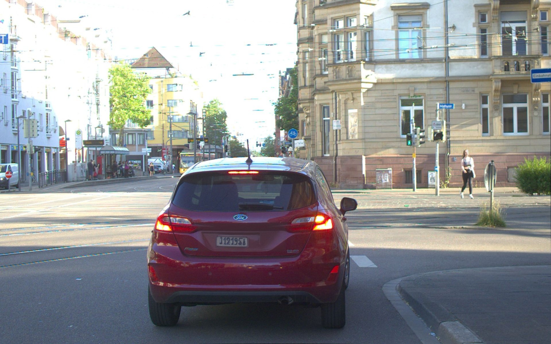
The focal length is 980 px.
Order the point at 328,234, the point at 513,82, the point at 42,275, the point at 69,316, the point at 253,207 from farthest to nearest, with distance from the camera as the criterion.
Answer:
the point at 513,82 → the point at 42,275 → the point at 69,316 → the point at 328,234 → the point at 253,207

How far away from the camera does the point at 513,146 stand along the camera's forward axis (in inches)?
1910

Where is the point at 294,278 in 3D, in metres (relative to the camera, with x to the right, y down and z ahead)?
(0.16, 0.84, 7.60)

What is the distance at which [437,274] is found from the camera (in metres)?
12.7

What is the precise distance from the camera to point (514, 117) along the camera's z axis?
53.9 m

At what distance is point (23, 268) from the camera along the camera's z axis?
1343 cm

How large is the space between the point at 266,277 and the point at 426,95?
42.7 metres

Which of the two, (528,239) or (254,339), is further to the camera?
(528,239)

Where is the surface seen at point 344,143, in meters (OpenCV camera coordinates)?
(3.97, -1.39, 55.32)

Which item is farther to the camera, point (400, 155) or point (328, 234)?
point (400, 155)

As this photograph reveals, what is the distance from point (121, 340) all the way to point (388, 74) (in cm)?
4232

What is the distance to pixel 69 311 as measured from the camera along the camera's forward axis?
957 cm

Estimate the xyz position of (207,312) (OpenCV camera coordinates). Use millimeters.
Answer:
(-561, 1219, 8387)

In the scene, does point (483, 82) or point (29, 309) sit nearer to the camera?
point (29, 309)

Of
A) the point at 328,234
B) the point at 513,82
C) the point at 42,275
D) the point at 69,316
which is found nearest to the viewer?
the point at 328,234

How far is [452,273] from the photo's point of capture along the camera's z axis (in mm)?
12576

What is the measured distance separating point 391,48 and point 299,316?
41240 millimetres

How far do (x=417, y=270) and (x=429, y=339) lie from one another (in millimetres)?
5146

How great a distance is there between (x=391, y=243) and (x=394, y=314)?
7.68 meters

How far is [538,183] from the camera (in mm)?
39152

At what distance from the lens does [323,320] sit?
8946 millimetres

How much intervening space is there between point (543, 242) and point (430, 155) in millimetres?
32064

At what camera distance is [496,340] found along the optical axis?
744 centimetres
